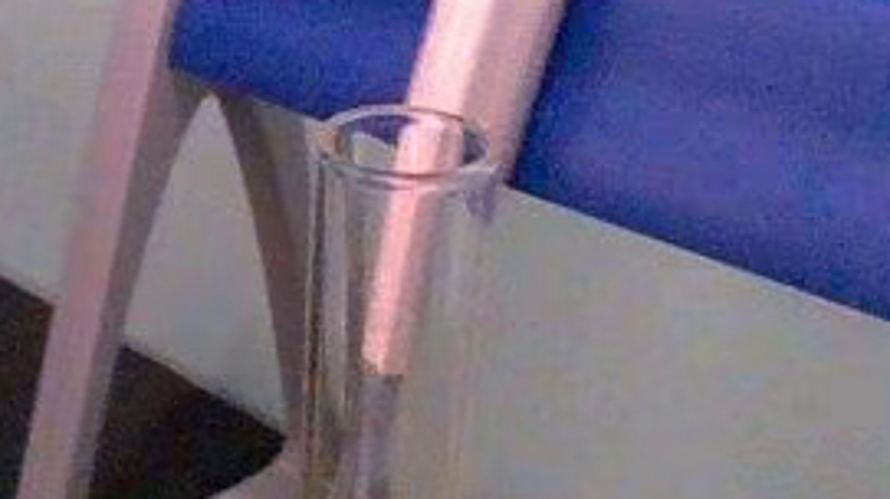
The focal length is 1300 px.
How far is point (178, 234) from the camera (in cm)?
59.3
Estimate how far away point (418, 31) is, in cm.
32.4
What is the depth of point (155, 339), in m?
0.622
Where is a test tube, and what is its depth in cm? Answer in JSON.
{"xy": [412, 188], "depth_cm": 10.7}
